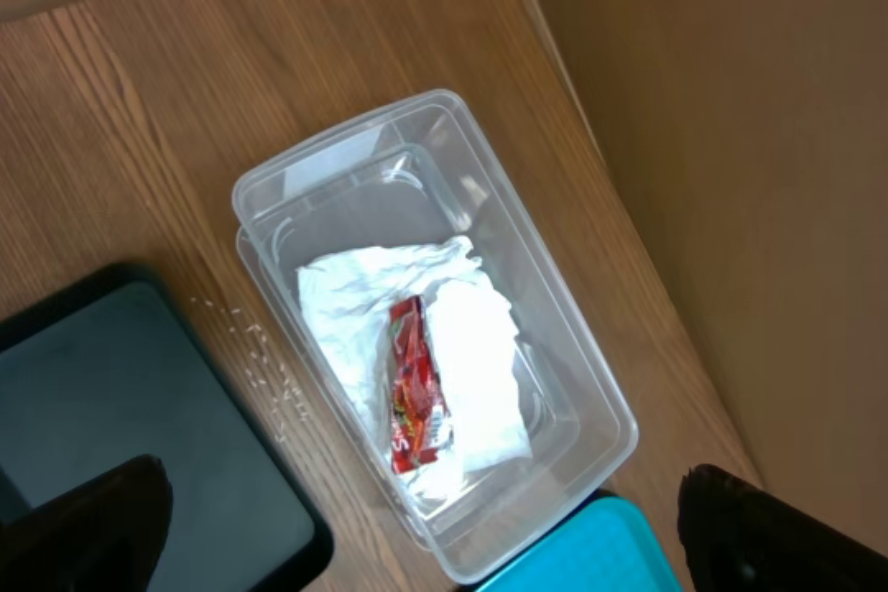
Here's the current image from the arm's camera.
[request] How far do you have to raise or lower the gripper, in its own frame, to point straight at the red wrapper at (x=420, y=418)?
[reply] Move the gripper 7.6 inches down.
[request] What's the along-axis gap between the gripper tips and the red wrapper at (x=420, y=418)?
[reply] 10.2 inches more.
